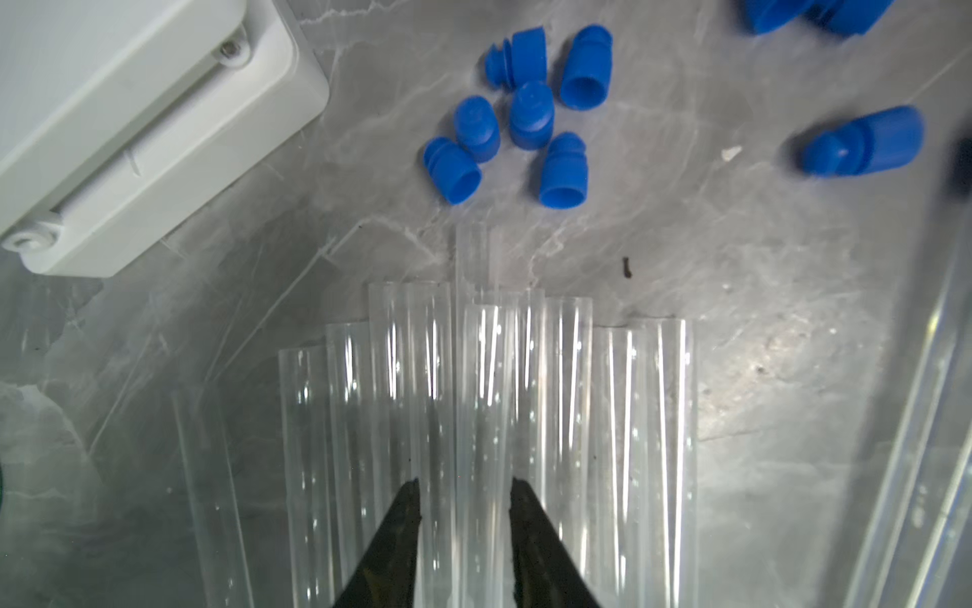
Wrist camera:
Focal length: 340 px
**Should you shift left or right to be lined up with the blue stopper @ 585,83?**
Right.

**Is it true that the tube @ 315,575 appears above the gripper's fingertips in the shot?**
No.

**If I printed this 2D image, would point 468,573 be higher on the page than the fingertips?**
No.

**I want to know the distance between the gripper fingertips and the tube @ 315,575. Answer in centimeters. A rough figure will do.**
9 centimeters.

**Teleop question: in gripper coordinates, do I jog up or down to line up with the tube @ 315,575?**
Down.

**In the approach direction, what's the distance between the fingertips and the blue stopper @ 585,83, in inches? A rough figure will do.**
3 inches.

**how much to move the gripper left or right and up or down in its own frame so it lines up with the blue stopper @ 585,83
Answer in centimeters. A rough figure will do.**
Right 4 centimeters, up 10 centimeters.

